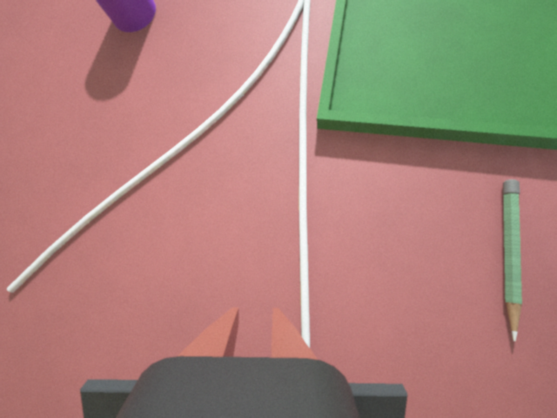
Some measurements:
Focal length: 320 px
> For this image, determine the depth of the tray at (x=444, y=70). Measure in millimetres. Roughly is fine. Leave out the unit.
226
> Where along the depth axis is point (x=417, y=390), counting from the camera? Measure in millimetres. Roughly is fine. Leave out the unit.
181
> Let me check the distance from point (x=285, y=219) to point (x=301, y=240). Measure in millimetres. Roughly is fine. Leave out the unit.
20
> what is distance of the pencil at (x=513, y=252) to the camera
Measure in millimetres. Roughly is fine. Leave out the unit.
185
